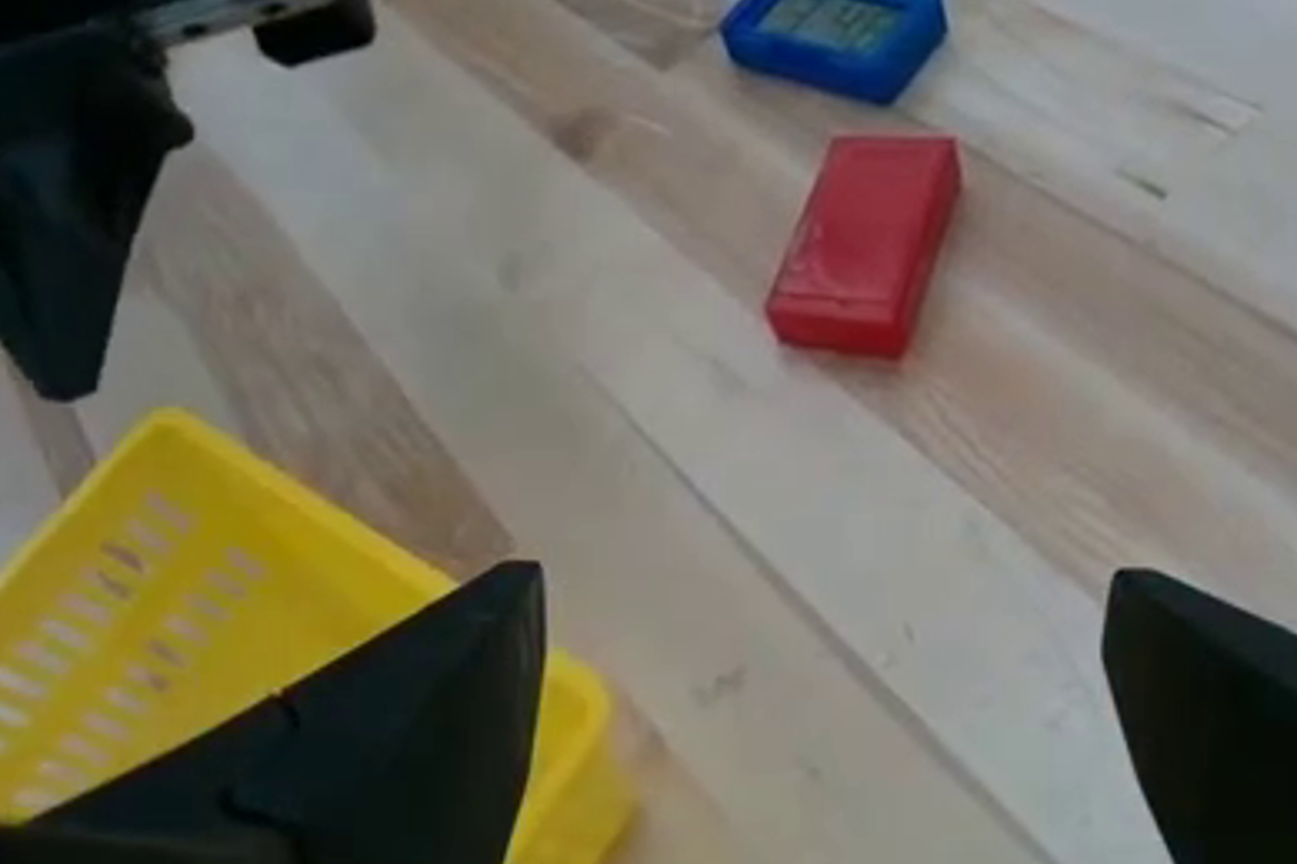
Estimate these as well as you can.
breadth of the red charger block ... 3.7 cm.
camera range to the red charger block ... 27.3 cm.
